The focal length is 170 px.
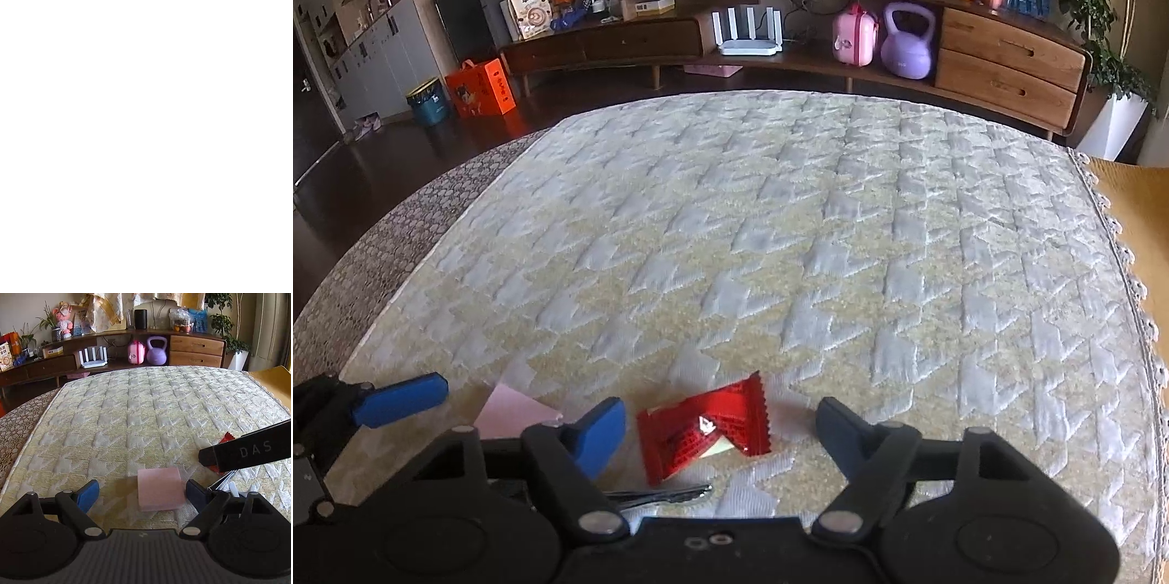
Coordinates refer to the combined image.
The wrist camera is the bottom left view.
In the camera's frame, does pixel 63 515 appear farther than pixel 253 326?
No

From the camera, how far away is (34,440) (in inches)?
8.46

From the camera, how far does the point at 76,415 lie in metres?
0.257

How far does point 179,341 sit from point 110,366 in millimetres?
658

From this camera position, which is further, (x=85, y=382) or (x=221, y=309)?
(x=221, y=309)

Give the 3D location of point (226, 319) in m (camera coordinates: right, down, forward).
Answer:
(0.791, -1.156, 1.180)

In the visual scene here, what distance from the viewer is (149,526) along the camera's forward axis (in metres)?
0.133

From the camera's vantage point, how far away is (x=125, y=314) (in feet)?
4.137

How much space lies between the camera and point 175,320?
4.040 feet

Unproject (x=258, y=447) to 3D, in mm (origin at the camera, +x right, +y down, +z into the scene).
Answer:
(83, 6, 104)

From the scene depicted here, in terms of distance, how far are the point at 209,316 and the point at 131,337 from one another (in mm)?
844

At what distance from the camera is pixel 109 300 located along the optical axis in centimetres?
113.6

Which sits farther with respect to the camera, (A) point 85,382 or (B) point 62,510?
(A) point 85,382

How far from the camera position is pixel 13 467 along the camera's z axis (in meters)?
0.175

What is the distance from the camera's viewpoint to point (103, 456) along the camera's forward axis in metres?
0.194

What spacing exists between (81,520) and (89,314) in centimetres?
173.9

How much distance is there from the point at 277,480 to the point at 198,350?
1.439m
